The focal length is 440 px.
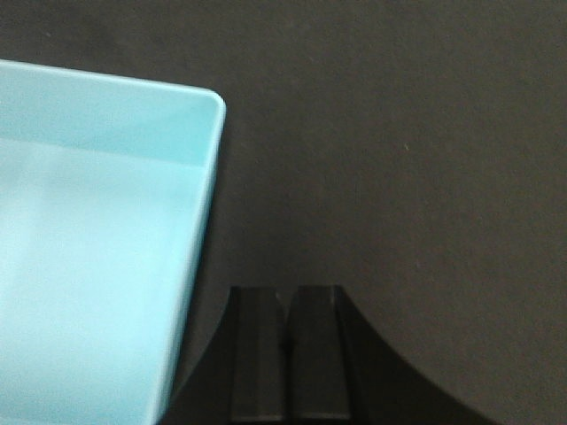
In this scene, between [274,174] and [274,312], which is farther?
[274,174]

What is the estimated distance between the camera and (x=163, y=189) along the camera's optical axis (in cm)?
37.4

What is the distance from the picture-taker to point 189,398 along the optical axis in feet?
0.24

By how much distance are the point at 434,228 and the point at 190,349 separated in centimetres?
22.4

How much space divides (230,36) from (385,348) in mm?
420

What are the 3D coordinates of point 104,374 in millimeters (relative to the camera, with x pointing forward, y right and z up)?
(316, -127, -125)

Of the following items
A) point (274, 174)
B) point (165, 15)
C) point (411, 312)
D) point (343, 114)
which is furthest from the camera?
point (165, 15)

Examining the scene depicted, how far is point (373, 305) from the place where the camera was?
350mm

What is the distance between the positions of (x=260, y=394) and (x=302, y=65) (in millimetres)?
403

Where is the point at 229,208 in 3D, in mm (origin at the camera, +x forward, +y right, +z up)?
(376, -46, -8)

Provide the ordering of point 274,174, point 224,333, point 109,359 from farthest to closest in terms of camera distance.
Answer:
point 274,174, point 109,359, point 224,333

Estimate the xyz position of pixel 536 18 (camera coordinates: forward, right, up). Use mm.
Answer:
(488, 282, 201)

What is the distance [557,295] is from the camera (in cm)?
36.3

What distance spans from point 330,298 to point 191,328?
259mm

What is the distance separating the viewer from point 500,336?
1.138 feet

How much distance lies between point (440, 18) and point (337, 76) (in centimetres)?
14.4

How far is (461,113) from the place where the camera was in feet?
1.41

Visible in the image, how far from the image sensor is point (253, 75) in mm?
432

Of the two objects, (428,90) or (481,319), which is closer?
(481,319)

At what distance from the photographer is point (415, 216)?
0.38 m

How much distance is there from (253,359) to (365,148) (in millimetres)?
342

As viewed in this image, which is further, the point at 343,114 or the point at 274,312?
the point at 343,114

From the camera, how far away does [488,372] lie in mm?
336
